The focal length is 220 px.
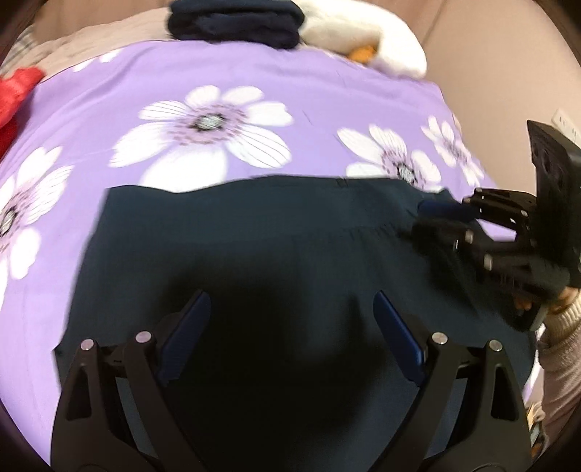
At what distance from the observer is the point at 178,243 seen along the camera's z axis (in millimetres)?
143

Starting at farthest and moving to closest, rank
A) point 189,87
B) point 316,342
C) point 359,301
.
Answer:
point 189,87 → point 359,301 → point 316,342

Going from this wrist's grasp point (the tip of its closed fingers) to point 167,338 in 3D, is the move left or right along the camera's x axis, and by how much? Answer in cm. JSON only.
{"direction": "left", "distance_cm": 4.5}

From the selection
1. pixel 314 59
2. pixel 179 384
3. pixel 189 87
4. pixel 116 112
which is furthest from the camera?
pixel 314 59

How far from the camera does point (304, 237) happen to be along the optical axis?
16.9 cm

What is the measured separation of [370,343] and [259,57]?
49.1 cm

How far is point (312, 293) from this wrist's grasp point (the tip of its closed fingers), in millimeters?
21

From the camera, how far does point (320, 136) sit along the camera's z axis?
0.295 meters

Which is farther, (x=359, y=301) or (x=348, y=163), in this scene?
(x=348, y=163)

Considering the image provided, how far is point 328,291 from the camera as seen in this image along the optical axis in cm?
14.7

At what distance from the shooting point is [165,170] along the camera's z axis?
20.0cm

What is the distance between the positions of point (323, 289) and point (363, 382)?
70mm

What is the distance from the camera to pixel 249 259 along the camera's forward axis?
0.491 ft

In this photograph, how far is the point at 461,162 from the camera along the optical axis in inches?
17.08

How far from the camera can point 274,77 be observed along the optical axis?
0.365 meters

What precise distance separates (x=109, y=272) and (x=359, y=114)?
1.474 ft

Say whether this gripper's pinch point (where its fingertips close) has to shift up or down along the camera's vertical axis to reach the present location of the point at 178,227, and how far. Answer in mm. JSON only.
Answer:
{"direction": "up", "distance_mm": 38}

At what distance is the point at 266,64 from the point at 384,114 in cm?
27.4

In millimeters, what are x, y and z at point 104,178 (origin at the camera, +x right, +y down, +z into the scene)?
(-202, -58, 174)

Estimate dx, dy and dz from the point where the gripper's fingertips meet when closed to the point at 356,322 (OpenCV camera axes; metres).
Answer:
(0.045, 0.026, 0.006)

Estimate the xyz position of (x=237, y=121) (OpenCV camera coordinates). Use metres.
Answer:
(-0.071, -0.148, 0.270)

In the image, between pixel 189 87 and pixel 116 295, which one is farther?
pixel 189 87

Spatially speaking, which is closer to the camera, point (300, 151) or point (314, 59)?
point (300, 151)

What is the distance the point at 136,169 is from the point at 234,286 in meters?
0.172

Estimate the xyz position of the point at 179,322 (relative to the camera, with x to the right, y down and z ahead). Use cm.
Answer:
(-4.5, 3.7, 7.8)

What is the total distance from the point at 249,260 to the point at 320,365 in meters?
0.083

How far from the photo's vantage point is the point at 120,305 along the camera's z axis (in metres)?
0.108
